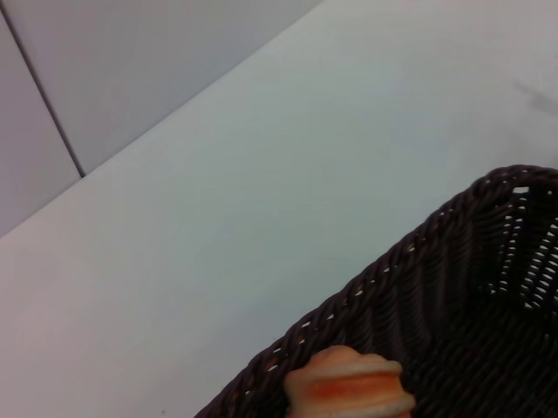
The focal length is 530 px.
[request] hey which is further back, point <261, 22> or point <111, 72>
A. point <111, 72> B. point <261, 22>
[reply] B
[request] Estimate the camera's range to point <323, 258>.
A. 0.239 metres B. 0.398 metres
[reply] B
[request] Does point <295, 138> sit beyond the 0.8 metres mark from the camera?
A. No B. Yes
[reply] A
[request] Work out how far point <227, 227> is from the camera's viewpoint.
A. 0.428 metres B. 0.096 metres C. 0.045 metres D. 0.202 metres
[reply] A
